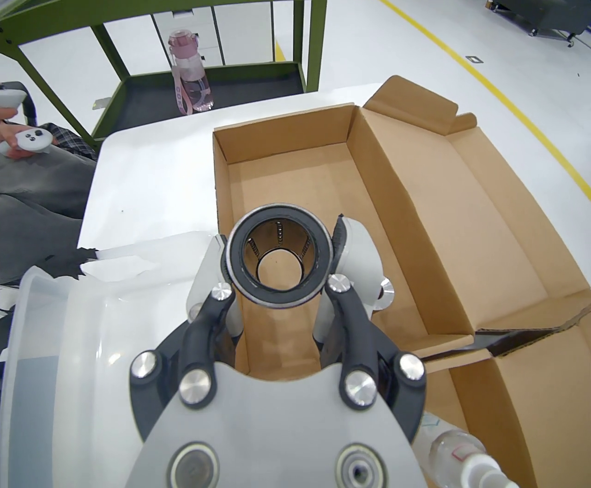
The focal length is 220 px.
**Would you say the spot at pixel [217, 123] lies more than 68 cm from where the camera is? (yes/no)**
No.

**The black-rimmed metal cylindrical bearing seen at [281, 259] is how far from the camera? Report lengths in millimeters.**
288 mm.

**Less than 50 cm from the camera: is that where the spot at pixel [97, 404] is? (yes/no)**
Yes.

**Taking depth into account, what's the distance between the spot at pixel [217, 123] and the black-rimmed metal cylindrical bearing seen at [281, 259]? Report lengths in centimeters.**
30.2 cm.

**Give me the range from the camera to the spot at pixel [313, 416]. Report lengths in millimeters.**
52 mm.

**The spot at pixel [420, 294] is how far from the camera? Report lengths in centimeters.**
24.1 cm.

